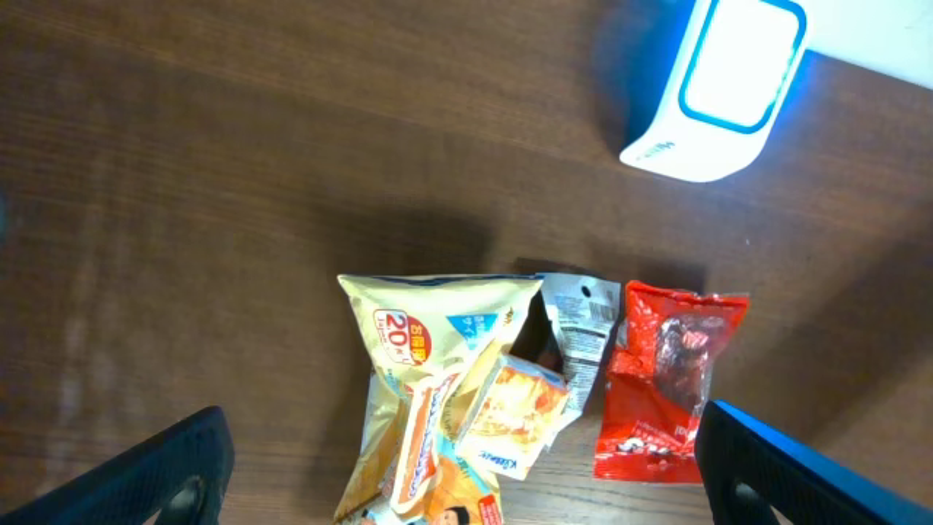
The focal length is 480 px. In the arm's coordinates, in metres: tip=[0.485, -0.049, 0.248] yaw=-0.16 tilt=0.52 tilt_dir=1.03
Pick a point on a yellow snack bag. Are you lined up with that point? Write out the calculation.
Yellow snack bag: at (439, 323)
Going straight down, the gripper lands at: (399, 328)
Error right in the image ≈ 0.024 m
Error up in the image ≈ 0.003 m
Image right, in the arm's axes = (cos(yaw), sin(yaw)) = (cos(-0.16), sin(-0.16)) = (0.987, -0.159)
Image up, in the arm's axes = (-sin(yaw), cos(yaw)) = (0.159, 0.987)
Move = error right × image right + error up × image up = 0.024 × (0.987, -0.159) + 0.003 × (0.159, 0.987) = (0.024, -0.001) m
New position = tip + move = (0.485, -0.049) + (0.024, -0.001) = (0.509, -0.050) m
Distance to move = √(0.024² + (-0.001)²) = 0.024 m
Lined up (within 0.02 m)? 0.024 ≥ 0.02, so no
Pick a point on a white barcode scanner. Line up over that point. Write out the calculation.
White barcode scanner: at (744, 44)
Going straight down, the gripper lands at: (399, 328)
Error right in the image ≈ 0.228 m
Error up in the image ≈ 0.189 m
Image right, in the arm's axes = (cos(yaw), sin(yaw)) = (cos(-0.16), sin(-0.16)) = (0.987, -0.159)
Image up, in the arm's axes = (-sin(yaw), cos(yaw)) = (0.159, 0.987)
Move = error right × image right + error up × image up = 0.228 × (0.987, -0.159) + 0.189 × (0.159, 0.987) = (0.255, 0.150) m
New position = tip + move = (0.485, -0.049) + (0.255, 0.150) = (0.740, 0.101) m
Distance to move = √(0.255² + 0.150²) = 0.296 m
Already lined up (within 0.02 m)? 0.296 ≥ 0.02, so no
